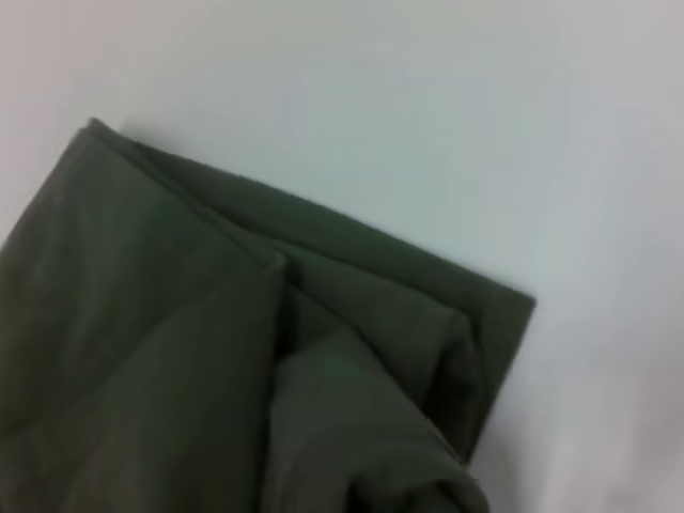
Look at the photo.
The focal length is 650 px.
(1) Which has the lower depth value, the spot at pixel (253, 62) or the spot at pixel (356, 242)?
Solution: Pretty sure it's the spot at pixel (356, 242).
(2) How long would a straight line from the shirt at (214, 353) to the spot at pixel (201, 21) be?
Solution: Around 19.3 centimeters.
(3) Depth of the shirt at (214, 353) from the viewer?
Solution: It's about 24.9 centimeters away.
(4) The spot at pixel (356, 242) to the spot at pixel (130, 357), how far?
Solution: Around 10.4 centimeters, point to point.
(5) The spot at pixel (203, 414) to the spot at pixel (133, 252), how far?
Solution: About 7.8 centimeters.
